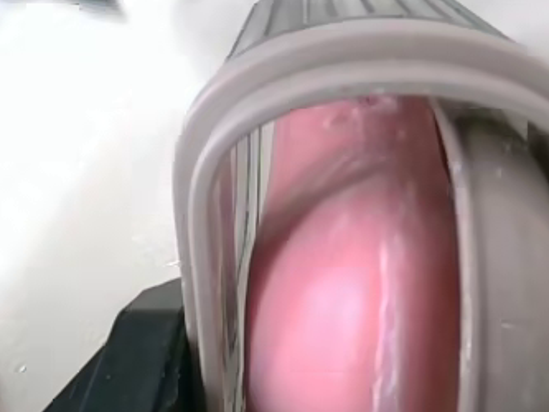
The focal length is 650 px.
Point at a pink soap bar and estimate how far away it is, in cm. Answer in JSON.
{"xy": [353, 266], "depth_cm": 5.7}
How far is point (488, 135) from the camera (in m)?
0.061
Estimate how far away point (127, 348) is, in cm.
6.6
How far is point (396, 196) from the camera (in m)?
0.058
